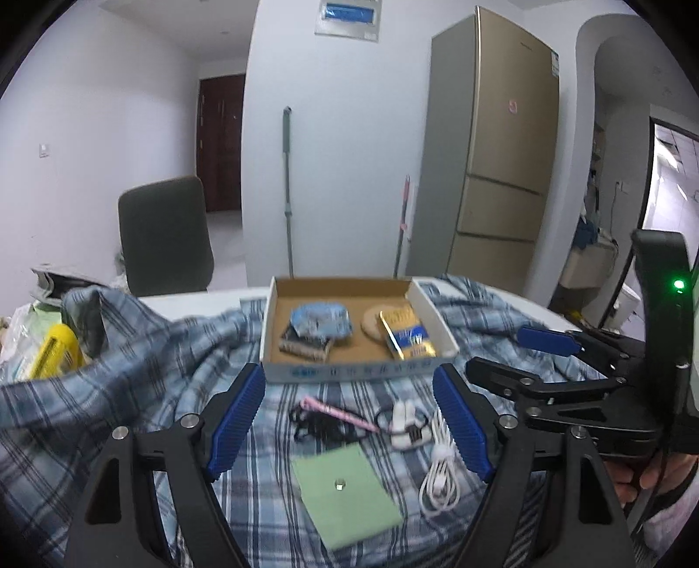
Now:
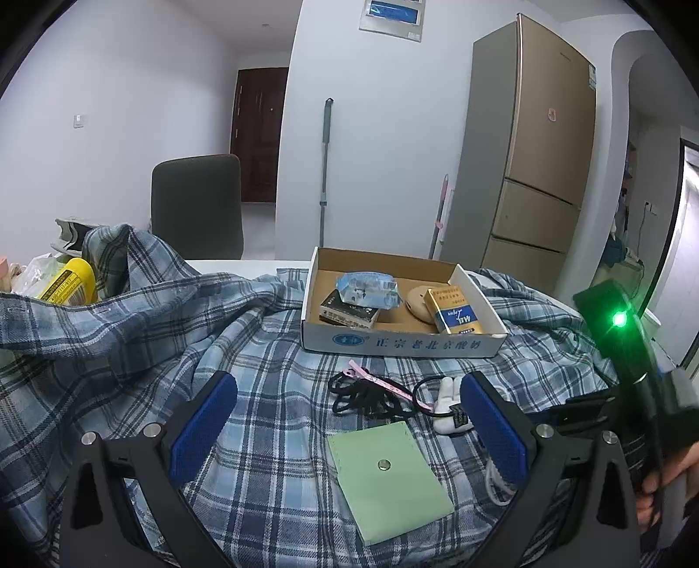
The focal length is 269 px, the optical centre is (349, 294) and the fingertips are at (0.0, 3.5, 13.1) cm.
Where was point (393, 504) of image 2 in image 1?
[349, 516]
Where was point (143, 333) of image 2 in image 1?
[127, 385]
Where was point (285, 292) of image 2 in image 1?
[248, 327]
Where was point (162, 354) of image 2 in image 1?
[146, 400]
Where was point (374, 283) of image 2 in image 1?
[326, 315]
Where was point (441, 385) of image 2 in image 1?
[394, 406]
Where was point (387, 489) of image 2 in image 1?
[343, 504]
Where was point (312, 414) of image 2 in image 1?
[276, 443]
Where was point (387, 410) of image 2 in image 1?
[341, 436]
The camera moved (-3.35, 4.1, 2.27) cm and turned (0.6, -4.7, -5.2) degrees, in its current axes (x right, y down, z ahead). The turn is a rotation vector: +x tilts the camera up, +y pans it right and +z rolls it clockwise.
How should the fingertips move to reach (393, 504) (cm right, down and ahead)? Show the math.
In image 1: (349, 516)
Lens distortion: too large to triangulate
Estimated depth ≈ 14.0 cm
Right of the camera ≈ 3.0 cm
Down from the camera ≈ 14.3 cm
Offset = (right, down, depth) - fingertips = (3.0, 14.3, 14.0) - (0.0, 3.5, 13.1) = (3.0, 10.8, 0.9) cm
Between the fingers? no
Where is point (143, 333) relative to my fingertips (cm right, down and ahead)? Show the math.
In image 1: (127, 385)
Lens distortion: too large to triangulate
Estimated depth ≈ 20.3 cm
Right of the camera ≈ -20.0 cm
Down from the camera ≈ 3.7 cm
Offset = (right, down, depth) - fingertips = (-20.0, 3.7, 20.3) - (0.0, 3.5, 13.1) = (-20.0, 0.2, 7.2) cm
Between the fingers? no
